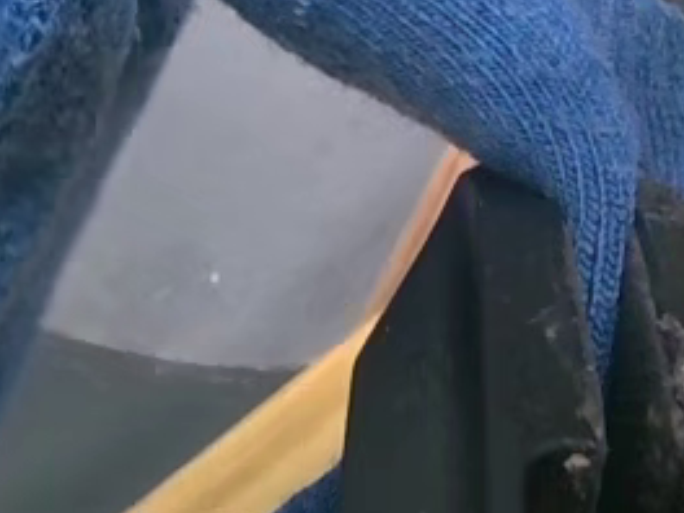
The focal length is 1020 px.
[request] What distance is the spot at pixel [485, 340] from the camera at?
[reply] The image puts the spot at pixel [485, 340] at a depth of 67 millimetres.
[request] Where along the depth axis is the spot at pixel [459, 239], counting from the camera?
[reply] The spot at pixel [459, 239] is at a depth of 79 millimetres.
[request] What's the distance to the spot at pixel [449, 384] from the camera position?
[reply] In camera coordinates, the spot at pixel [449, 384] has a depth of 67 millimetres.
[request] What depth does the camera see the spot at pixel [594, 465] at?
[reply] The depth of the spot at pixel [594, 465] is 62 millimetres.
